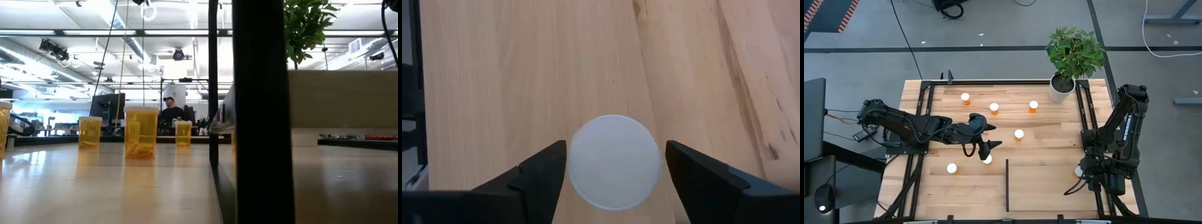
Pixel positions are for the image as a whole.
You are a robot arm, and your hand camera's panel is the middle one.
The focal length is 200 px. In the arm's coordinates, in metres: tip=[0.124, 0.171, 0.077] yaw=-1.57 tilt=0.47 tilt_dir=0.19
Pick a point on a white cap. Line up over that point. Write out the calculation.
White cap: pixel (613, 163)
Going straight down, the gripper lands at: (618, 147)
Error right in the image: about -0.002 m
Error up in the image: about -0.006 m
Image right, in the arm's axes = (cos(yaw), sin(yaw)) = (cos(-1.57), sin(-1.57)) = (0.001, -1.000)
Image up, in the arm's axes = (-sin(yaw), cos(yaw)) = (1.000, 0.001)
Move = error right * image right + error up * image up = -0.002 * (0.001, -1.000) + (-0.006) * (1.000, 0.001) = (-0.006, 0.002) m
Target = tip + move = (0.124, 0.171) + (-0.006, 0.002) = (0.118, 0.173) m
Length of the move = sqrt((-0.006)^2 + 0.002^2) = 0.006 m
Lined up to begin with (within 0.02 m)? 0.006 < 0.02, so yes
